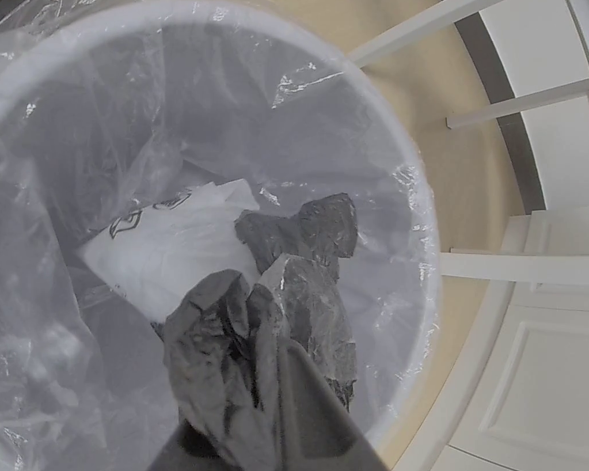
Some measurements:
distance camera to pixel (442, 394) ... 68.2 cm
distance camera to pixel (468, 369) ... 68.4 cm
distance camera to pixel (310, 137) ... 16.4 cm
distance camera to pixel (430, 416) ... 65.5 cm
